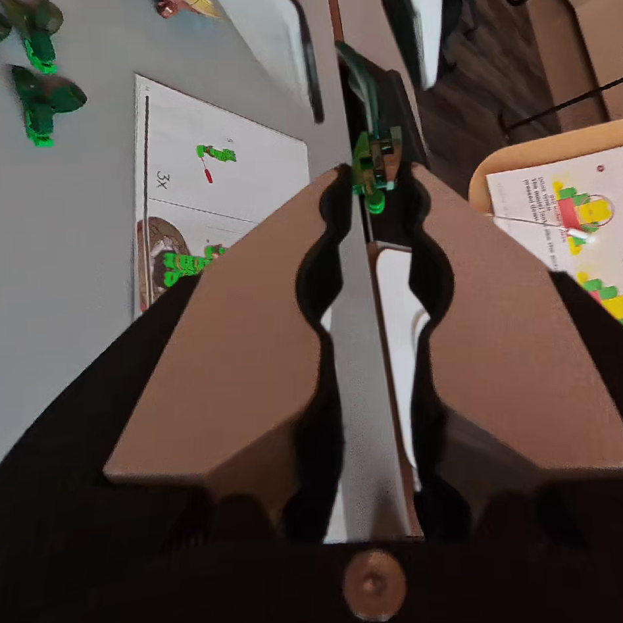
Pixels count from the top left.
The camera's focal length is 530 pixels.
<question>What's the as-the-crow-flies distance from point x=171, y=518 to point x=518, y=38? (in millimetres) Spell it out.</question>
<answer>four thousand nine hundred twenty-seven millimetres</answer>
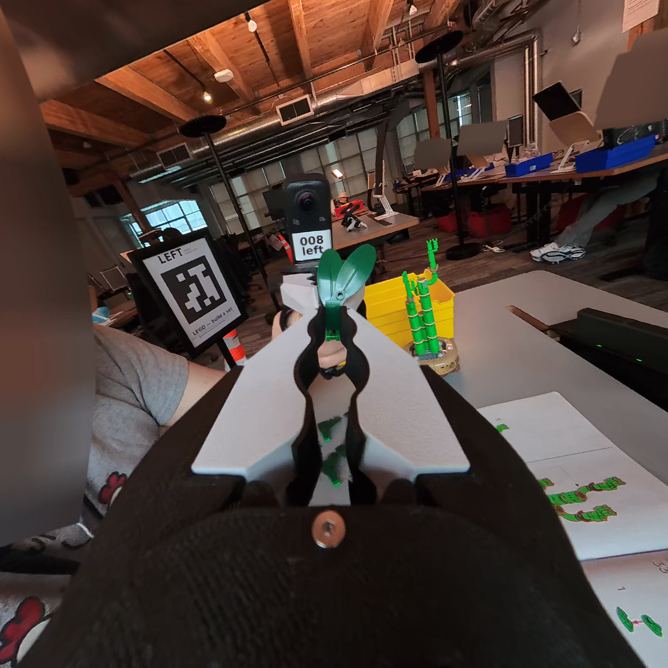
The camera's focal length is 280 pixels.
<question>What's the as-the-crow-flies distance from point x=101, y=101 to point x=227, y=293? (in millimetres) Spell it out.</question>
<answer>five thousand six hundred eighty-nine millimetres</answer>
